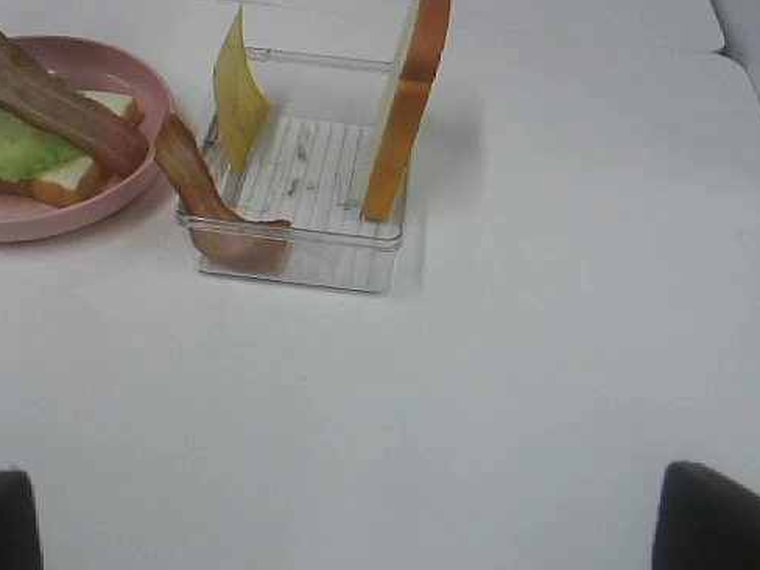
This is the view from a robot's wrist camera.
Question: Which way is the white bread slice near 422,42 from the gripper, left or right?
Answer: right

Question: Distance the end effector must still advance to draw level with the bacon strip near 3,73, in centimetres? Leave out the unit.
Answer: 39.2

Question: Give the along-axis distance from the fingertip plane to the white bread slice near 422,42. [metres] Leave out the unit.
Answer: 0.343

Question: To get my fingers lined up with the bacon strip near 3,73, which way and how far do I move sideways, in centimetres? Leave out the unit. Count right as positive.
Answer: -19.4

